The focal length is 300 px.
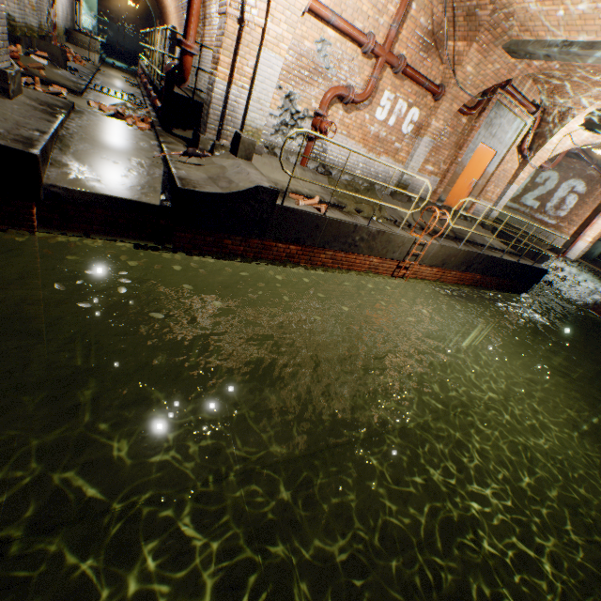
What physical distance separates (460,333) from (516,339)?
23.4ft

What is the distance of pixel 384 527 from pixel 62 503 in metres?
6.44

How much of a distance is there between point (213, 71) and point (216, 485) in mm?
8451

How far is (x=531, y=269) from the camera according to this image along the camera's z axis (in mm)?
11664

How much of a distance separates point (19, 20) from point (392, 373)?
1487cm

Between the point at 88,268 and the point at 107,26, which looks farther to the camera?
the point at 107,26

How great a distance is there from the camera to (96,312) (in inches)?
222

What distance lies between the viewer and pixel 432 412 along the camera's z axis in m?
10.3

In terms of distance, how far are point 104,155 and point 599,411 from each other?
1842 cm

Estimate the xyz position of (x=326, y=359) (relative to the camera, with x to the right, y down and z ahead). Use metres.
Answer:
(0.80, 1.81, 9.28)

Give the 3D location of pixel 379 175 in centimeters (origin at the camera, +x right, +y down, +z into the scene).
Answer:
(234, -370, 888)

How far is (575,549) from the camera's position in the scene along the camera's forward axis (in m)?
8.16

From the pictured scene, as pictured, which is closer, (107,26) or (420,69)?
(420,69)

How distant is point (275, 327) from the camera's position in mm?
7680

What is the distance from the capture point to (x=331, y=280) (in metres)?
7.48

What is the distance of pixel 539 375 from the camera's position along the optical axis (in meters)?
15.4

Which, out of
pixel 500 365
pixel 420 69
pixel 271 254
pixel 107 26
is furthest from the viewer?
pixel 107 26

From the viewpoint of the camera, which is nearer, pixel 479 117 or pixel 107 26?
pixel 479 117

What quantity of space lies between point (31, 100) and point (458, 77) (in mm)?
9251

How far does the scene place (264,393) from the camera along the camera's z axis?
7.94 m

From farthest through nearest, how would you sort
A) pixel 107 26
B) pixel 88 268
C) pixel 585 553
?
pixel 107 26 → pixel 585 553 → pixel 88 268

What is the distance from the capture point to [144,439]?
614 centimetres

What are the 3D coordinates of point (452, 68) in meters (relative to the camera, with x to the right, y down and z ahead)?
(3.75, -5.75, 7.43)
